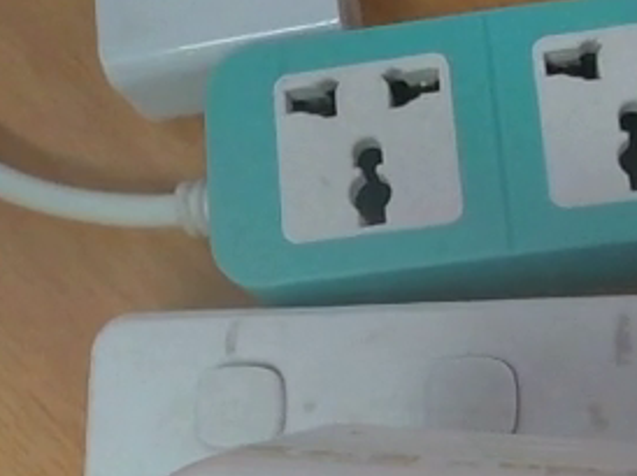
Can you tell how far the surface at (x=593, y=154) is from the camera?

roughly 16.1 centimeters

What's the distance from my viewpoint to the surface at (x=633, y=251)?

roughly 16.0 centimeters

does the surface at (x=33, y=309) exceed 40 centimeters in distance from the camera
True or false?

false

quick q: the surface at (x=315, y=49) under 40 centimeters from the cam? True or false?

true

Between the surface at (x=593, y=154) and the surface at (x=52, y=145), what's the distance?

roughly 12.8 centimeters

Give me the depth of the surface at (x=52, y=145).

roughly 22.7 centimeters

